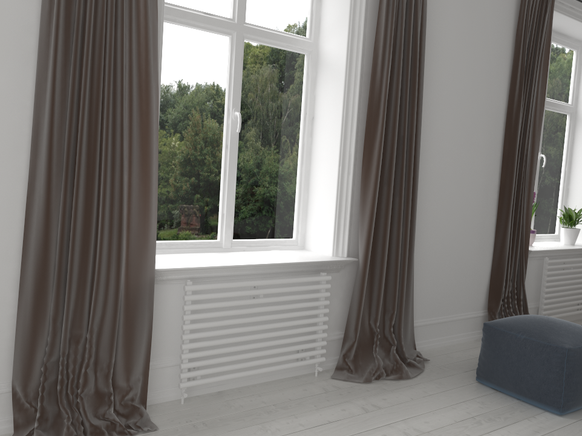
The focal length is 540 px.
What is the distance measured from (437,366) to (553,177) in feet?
8.84

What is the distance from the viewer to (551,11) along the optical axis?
159 inches

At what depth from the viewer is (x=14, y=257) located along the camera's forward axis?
2.22 meters

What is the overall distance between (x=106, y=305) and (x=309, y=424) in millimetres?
1071

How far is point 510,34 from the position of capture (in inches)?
155

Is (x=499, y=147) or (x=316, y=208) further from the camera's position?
(x=499, y=147)

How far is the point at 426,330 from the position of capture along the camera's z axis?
3726mm

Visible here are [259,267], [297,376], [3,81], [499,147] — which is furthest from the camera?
[499,147]

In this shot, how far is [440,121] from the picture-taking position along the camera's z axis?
3595 mm

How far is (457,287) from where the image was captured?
388cm

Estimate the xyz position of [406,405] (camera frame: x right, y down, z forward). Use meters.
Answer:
(0.60, 0.97, 2.78)

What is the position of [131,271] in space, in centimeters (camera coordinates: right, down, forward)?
(-69, 23, 234)

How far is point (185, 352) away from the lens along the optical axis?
2.60 m

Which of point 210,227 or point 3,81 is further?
point 210,227

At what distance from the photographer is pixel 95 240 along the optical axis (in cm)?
230

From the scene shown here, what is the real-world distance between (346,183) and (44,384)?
1885mm

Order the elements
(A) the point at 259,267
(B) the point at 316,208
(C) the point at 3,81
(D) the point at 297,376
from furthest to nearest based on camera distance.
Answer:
(B) the point at 316,208 → (D) the point at 297,376 → (A) the point at 259,267 → (C) the point at 3,81

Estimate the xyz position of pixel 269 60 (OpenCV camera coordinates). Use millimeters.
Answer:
(-129, -945, 3211)

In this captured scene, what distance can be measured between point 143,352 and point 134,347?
0.07 m

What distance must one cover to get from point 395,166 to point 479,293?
1429 mm

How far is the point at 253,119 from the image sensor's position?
3.19 m

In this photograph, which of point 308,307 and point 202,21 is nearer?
point 202,21

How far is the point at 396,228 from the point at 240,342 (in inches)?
45.2
